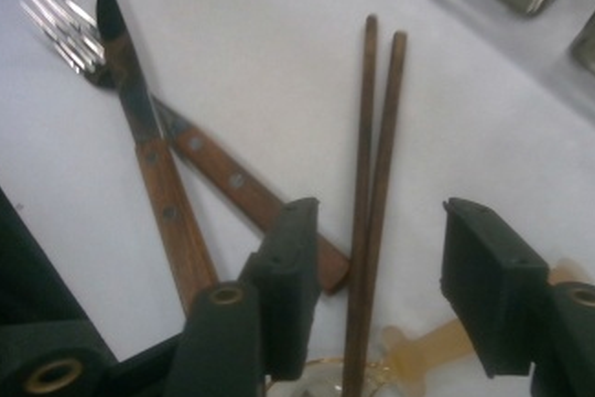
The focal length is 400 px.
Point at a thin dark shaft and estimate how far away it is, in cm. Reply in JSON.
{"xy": [396, 85], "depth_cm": 19.4}
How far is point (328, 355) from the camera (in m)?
0.15
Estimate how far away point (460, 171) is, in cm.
18.0
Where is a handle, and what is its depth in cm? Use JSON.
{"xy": [193, 269], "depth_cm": 15.4}
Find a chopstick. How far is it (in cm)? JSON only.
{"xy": [368, 200], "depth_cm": 17.5}
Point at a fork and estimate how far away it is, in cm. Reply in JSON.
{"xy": [61, 19], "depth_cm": 19.6}
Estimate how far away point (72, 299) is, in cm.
16.2
